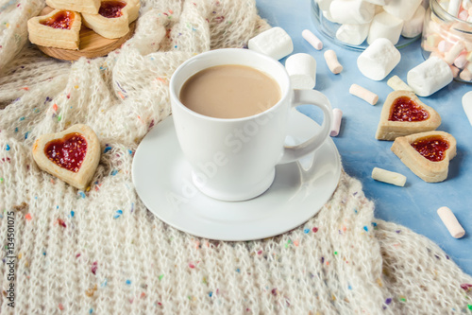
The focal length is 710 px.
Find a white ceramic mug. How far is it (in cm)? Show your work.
Position in the image: (242, 139)
Edge pixels: (193, 175), (289, 86)
Size in the image = √((289 - 193)² + (175 - 86)²) = 131 px
Physical size ≈ 8.7 cm
Depth = focal length × physical size / size in the image = 710 × 8.7 / 131 = 47.2 cm
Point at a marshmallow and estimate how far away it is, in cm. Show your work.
Position in the image: (429, 77)
Edge pixels: (410, 85), (448, 67)
Size in the image = √((448 - 410)² + (85 - 67)²) = 42 px
Physical size ≈ 3.6 cm
Depth = focal length × physical size / size in the image = 710 × 3.6 / 42 = 60.9 cm
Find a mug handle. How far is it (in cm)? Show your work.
Position in the image: (320, 135)
Edge pixels: (299, 158), (319, 92)
Size in the image = √((319 - 299)² + (158 - 92)²) = 69 px
Physical size ≈ 4.8 cm
Depth = focal length × physical size / size in the image = 710 × 4.8 / 69 = 49.4 cm
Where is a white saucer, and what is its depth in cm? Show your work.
Position in the image: (236, 216)
Edge pixels: (136, 187), (334, 187)
Size in the image = 334 - 136 = 198 px
Physical size ≈ 13.9 cm
Depth = focal length × physical size / size in the image = 710 × 13.9 / 198 = 49.8 cm
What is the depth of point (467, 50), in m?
0.596
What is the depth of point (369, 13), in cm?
62.4
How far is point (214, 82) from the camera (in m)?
0.485
